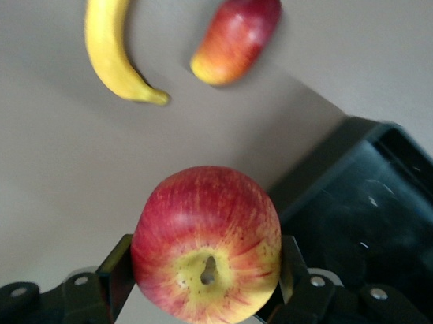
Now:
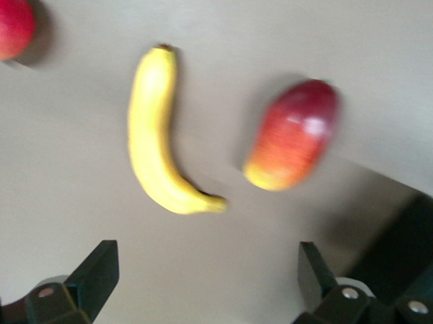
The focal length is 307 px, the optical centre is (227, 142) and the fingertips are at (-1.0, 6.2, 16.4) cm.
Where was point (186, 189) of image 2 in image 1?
[133, 75]
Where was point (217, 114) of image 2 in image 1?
[173, 12]
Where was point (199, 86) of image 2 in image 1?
out of view
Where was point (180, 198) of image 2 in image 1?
[125, 82]
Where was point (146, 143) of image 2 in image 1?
[101, 18]
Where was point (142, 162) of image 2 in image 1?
[95, 38]
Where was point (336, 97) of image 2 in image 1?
[280, 5]
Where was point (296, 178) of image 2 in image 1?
[235, 74]
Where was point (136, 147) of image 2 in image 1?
[91, 22]
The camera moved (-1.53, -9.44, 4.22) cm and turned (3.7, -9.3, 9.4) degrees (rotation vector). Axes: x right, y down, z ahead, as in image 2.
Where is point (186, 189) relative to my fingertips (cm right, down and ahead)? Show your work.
Match in image 1: (133, 75)
Lens distortion: small
With the camera's turn undone = (133, 75) rotated by (-3.7, 9.3, -9.4) degrees = (178, 109)
Shift in y = 109 - 189 = -80 px
Pixels from centre = 109 - 142 = -33 px
Depth = (focal length * move down - pixels from centre * move ahead) / shift = (307 * (-9.44) - (-33) * 4.22) / (-80) = (-2898.08 - (-139.26)) / (-80) = -2758.82 / (-80) = 34.5 cm
Right of the camera = (x - centre x) * depth / focal length = (186 - 227) * 34.5 / 307 = -4.6 cm
Down from the camera = (y - centre y) * depth / focal length = (189 - 142) * 34.5 / 307 = 5.3 cm
From the fingertips = (right, down, depth) - fingertips = (-4.6, 5.3, 34.5) - (-1.0, 6.2, 16.4) = (-3.6, -0.9, 18.1) cm
Between the fingers? no
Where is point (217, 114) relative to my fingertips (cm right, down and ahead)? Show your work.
Match in image 1: (173, 12)
Lens distortion: small
With the camera's turn undone = (173, 12) rotated by (-3.7, 9.3, -9.4) degrees = (206, 43)
Shift in y = 43 - 114 = -71 px
Pixels from centre = 43 - 142 = -99 px
Depth = (focal length * move down - pixels from centre * move ahead) / shift = (307 * (-9.44) - (-99) * 4.22) / (-71) = (-2898.08 - (-417.78)) / (-71) = -2480.3 / (-71) = 34.9 cm
Right of the camera = (x - centre x) * depth / focal length = (217 - 227) * 34.9 / 307 = -1.1 cm
Down from the camera = (y - centre y) * depth / focal length = (114 - 142) * 34.9 / 307 = -3.2 cm
From the fingertips = (right, down, depth) - fingertips = (-1.1, -3.2, 34.9) - (-1.0, 6.2, 16.4) = (-0.1, -9.4, 18.5) cm
Between the fingers? no
